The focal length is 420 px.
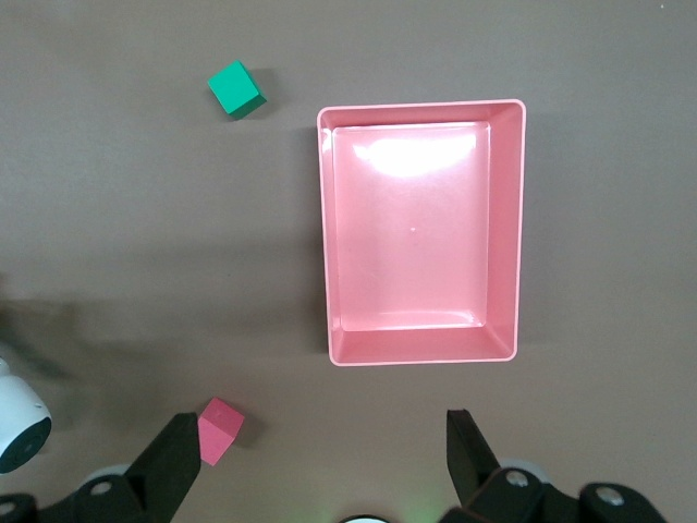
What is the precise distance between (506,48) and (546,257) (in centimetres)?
29.5

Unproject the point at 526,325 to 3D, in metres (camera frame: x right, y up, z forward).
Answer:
(0.266, -0.094, 0.637)

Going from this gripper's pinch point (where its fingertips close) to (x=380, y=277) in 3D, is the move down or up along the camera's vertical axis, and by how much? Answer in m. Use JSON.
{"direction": "up", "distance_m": 0.039}

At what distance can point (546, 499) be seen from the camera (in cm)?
9.9

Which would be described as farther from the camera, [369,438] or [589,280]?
[369,438]

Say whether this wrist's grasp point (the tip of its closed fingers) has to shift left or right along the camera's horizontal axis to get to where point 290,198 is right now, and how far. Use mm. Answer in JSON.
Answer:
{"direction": "left", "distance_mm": 76}

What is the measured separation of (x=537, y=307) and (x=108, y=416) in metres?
0.70

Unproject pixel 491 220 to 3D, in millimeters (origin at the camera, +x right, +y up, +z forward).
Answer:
(198, 60, 593)

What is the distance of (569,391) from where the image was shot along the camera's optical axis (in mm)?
658

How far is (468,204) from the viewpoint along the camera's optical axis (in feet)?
1.97

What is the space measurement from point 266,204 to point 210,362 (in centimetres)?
26.5

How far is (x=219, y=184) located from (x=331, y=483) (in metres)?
0.51

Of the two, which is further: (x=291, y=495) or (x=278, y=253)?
(x=291, y=495)

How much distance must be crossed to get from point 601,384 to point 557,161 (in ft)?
1.16

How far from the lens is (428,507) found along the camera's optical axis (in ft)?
2.32

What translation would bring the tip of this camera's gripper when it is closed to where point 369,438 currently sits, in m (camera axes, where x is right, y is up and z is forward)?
(0.041, -0.225, 0.518)

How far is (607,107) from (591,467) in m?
0.56

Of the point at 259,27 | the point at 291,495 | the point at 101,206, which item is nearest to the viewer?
the point at 259,27

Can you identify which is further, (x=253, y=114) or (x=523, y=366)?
(x=523, y=366)

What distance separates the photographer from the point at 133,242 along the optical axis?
623mm

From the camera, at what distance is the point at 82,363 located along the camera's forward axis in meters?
0.66

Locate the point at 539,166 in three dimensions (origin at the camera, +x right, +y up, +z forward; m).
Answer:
(0.265, 0.136, 0.589)

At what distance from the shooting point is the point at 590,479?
0.69m

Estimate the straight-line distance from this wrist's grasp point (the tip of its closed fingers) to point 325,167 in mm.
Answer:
402

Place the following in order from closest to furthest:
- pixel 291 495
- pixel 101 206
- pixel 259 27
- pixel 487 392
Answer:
pixel 259 27
pixel 101 206
pixel 487 392
pixel 291 495

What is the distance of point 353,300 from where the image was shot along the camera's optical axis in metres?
0.63

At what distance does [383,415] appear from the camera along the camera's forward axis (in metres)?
0.67
